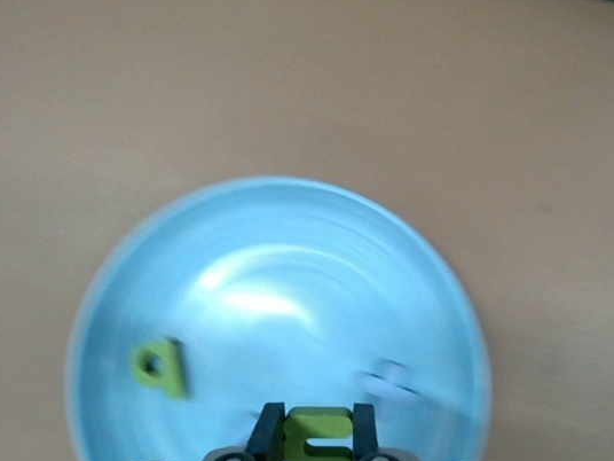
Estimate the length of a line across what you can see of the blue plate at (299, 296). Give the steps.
Physical span ≈ 19.5 cm
Edges: (73, 334), (477, 322)
Span in the image = sqrt((477 - 73)^2 + (334 - 322)^2) = 404 px
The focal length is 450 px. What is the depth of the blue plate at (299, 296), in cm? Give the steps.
Distance from the camera = focal length * physical span / span in the image = 450 * 19.5 / 404 = 21.7 cm
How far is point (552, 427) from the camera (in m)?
0.23
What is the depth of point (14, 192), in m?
0.25
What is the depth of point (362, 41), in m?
0.24
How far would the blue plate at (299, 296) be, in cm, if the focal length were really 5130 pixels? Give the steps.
Distance from the camera = focal length * physical span / span in the image = 5130 * 19.5 / 404 = 247.6 cm
